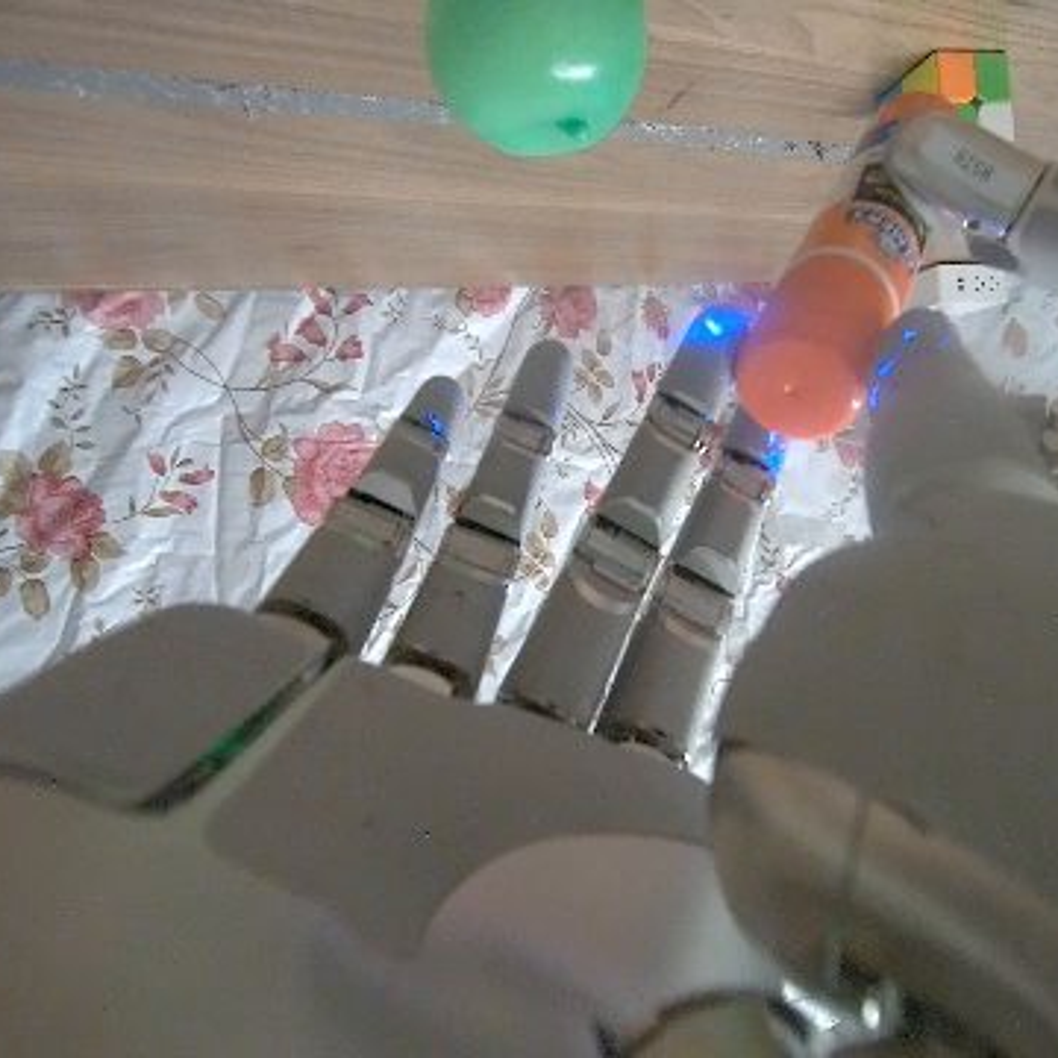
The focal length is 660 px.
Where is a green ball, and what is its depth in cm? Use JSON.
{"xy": [536, 60], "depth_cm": 19.4}
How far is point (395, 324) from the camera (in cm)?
57.9
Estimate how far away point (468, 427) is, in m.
0.608
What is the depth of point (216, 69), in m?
0.274
